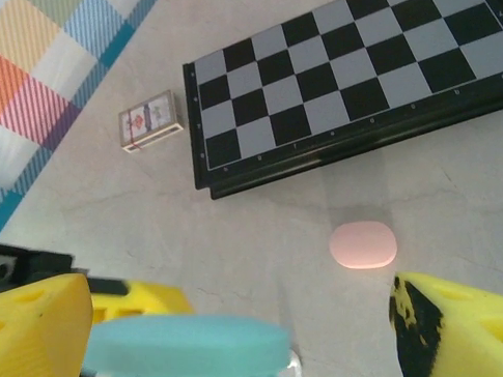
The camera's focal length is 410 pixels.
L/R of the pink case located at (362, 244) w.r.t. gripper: right
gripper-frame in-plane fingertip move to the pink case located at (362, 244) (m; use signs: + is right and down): 0.115, 0.175
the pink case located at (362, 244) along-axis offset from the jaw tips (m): 0.222
